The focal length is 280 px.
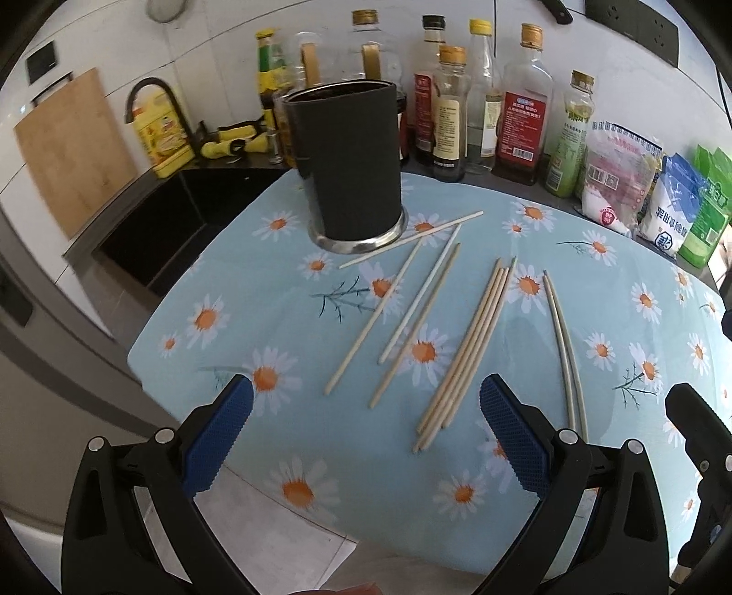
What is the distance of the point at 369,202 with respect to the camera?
0.267 m

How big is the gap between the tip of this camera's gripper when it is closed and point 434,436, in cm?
9.7

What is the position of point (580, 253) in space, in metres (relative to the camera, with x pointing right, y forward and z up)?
(0.268, 0.272, 0.055)

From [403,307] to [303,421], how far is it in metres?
0.130

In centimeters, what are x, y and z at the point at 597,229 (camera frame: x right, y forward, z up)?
(33.1, 29.2, 9.7)

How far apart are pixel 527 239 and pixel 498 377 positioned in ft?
0.839

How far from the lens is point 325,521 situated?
0.150 metres

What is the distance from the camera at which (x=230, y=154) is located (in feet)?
1.702

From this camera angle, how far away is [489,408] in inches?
3.98

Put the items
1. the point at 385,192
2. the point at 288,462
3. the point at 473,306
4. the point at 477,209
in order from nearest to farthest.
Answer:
the point at 288,462, the point at 473,306, the point at 385,192, the point at 477,209

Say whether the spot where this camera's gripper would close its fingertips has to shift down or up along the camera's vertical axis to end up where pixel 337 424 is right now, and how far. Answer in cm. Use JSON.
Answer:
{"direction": "down", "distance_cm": 6.0}

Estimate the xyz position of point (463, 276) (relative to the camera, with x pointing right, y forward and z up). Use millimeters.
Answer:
(97, 267, 21)

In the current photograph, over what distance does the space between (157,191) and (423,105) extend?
2.124ft

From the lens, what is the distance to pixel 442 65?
9.89 inches

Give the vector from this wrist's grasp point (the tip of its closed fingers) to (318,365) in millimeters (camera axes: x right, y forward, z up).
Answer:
(-38, 94, -21)

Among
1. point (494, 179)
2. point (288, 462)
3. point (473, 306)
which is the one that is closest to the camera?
point (288, 462)

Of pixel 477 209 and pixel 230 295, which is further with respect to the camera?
pixel 477 209

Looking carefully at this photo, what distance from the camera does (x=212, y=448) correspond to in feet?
0.235

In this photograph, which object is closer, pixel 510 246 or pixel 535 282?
pixel 535 282

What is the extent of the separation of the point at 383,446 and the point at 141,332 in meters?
0.309

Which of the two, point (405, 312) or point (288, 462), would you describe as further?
point (405, 312)

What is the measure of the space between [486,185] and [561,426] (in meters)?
0.336

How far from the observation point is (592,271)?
25.5 cm

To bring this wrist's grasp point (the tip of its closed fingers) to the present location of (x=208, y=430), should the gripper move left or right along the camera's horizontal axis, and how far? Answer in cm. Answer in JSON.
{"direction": "left", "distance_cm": 4.9}

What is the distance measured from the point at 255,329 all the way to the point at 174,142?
0.651 meters

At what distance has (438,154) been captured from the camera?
1.138 ft

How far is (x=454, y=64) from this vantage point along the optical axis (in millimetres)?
243
